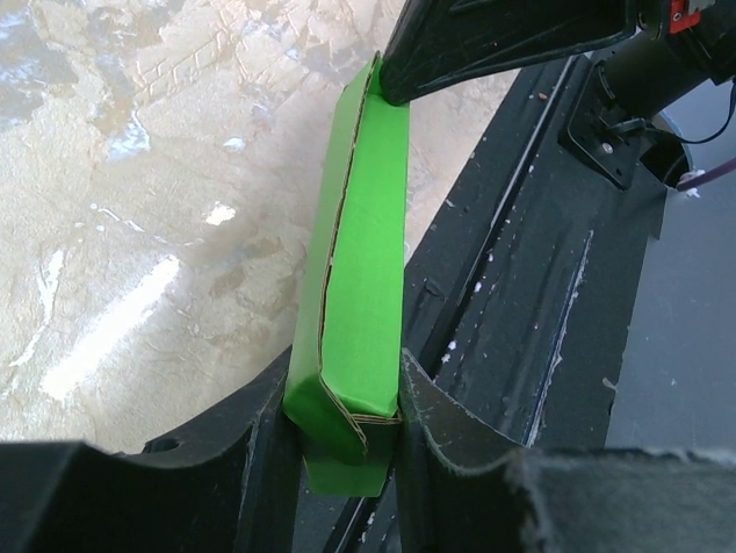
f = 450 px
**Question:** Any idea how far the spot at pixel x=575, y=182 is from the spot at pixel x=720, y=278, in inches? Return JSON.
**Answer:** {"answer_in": 6.3}

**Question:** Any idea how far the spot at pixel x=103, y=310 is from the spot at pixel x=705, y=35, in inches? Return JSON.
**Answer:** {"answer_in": 15.5}

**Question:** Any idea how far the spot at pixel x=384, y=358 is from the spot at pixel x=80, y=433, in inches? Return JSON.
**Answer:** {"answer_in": 4.9}

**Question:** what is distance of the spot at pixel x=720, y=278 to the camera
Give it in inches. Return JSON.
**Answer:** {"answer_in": 14.5}

